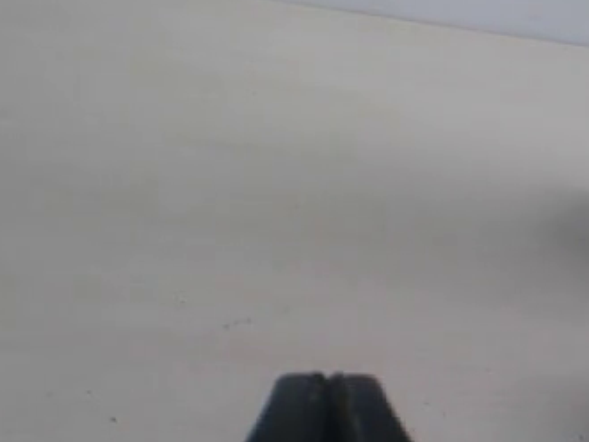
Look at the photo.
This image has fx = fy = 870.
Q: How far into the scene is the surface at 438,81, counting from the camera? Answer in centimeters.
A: I'd estimate 59.3 cm.
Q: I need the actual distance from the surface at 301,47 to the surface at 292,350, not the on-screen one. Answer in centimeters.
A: Roughly 29.1 cm.
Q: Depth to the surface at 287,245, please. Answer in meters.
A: Its depth is about 0.428 m.
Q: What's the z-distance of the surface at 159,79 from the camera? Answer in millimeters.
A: The depth is 543 mm.
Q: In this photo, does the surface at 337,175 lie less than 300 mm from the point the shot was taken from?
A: No
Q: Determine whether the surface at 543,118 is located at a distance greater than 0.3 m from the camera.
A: Yes
